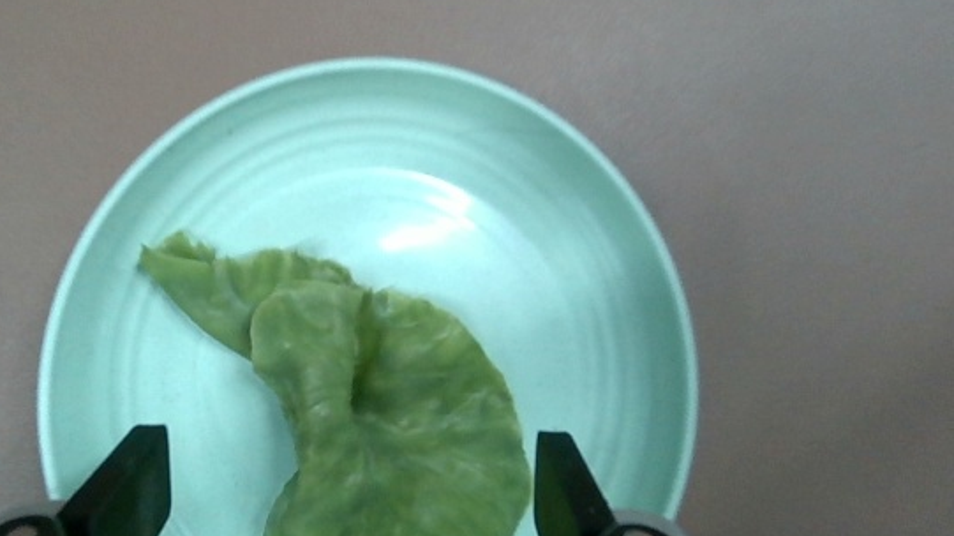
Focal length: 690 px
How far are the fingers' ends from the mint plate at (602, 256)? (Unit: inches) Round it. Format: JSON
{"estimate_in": 5}
